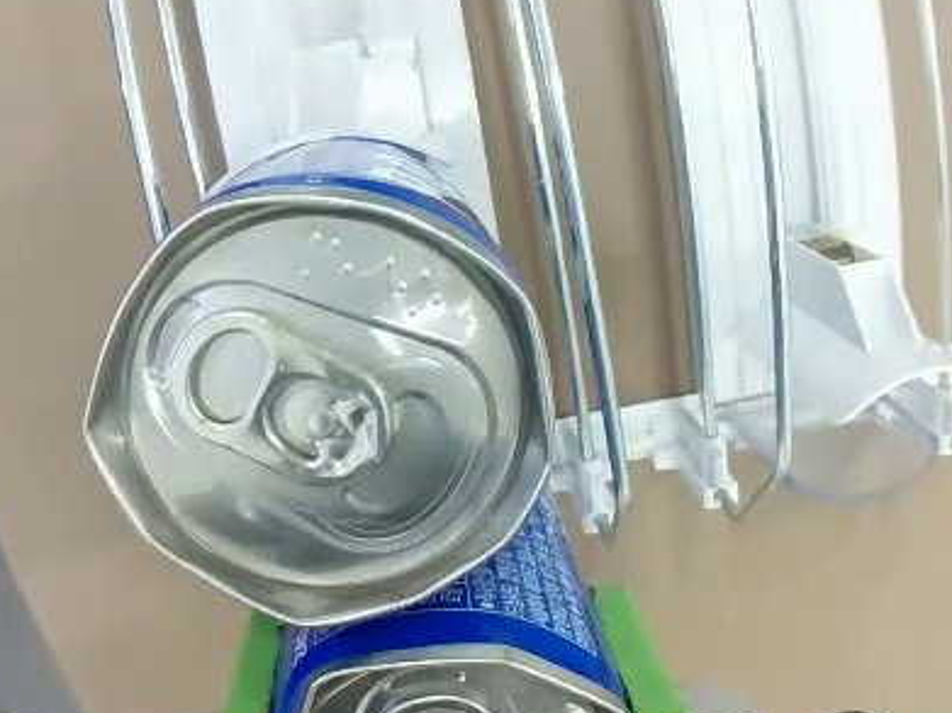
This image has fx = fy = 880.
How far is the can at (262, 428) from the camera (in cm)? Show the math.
Actual size ~ 5.2 cm
Edge pixels: (129, 518), (508, 266)
Apparent size = sqrt((508 - 129)**2 + (518 - 266)**2) = 455 px
Depth = focal length * actual size / apparent size = 880 * 5.2 / 455 = 10.1 cm
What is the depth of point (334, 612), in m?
0.103
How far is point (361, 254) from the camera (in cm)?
9.1
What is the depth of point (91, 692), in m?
0.277
